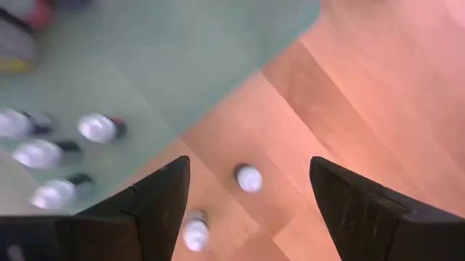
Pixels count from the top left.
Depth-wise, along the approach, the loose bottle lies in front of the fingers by seven centimetres.
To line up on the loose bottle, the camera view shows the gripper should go down.
